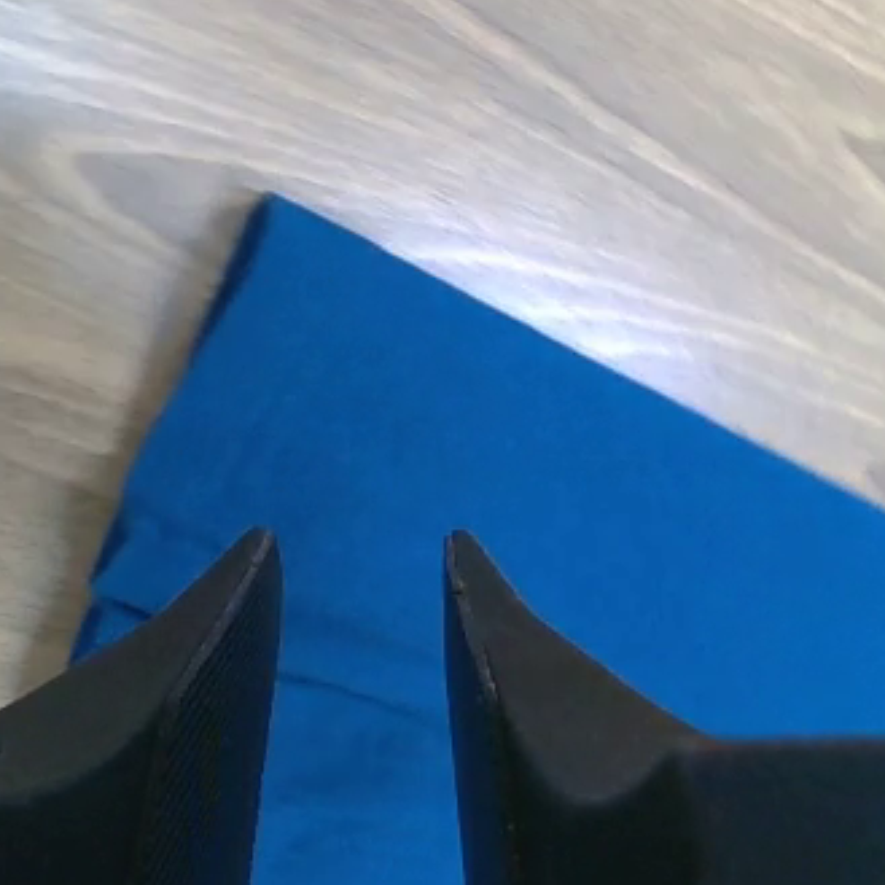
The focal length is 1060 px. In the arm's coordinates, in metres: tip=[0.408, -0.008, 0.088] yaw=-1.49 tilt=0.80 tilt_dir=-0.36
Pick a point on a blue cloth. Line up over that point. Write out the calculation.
Blue cloth: at (359, 412)
Where the gripper would land: (232, 461)
Offset right in the image ≈ 0.027 m
Offset up in the image ≈ 0.008 m
Image right, in the arm's axes = (cos(yaw), sin(yaw)) = (cos(-1.49), sin(-1.49)) = (0.081, -0.997)
Image up, in the arm's axes = (-sin(yaw), cos(yaw)) = (0.997, 0.081)
Move = offset right * image right + offset up * image up = 0.027 * (0.081, -0.997) + 0.008 * (0.997, 0.081) = (0.010, -0.026) m
New position = tip + move = (0.408, -0.008) + (0.010, -0.026) = (0.418, -0.034) m
Distance to move = sqrt(0.010^2 + (-0.026)^2) = 0.028 m
Lined up already (within 0.02 m)? 0.028 >= 0.02, so no
